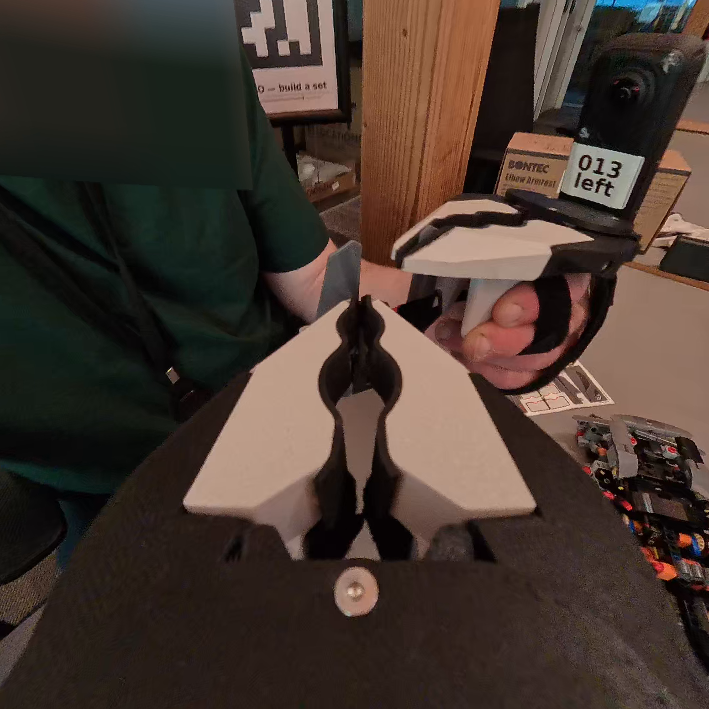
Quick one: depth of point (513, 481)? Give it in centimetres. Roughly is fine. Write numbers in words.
Seven centimetres
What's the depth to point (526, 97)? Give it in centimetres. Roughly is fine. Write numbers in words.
One hundred seventeen centimetres
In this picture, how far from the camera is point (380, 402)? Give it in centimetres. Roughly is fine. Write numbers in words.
Forty-three centimetres
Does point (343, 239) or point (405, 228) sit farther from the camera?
Point (343, 239)
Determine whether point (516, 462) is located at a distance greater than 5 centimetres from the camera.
Yes
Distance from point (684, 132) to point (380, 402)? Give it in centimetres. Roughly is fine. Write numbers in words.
One hundred seventy centimetres
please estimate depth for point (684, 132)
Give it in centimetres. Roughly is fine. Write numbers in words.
One hundred twenty-nine centimetres
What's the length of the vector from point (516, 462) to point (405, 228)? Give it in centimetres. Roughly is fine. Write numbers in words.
Seventy-eight centimetres
